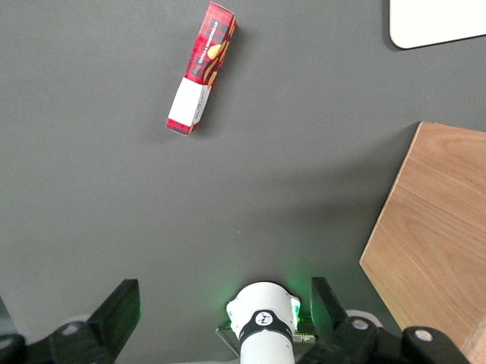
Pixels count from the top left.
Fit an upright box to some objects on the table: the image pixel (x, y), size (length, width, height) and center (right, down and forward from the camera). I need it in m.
- red snack box: [213, 39]; [0.208, 0.052, 0.096]; [-0.070, -0.193, 0.527] m

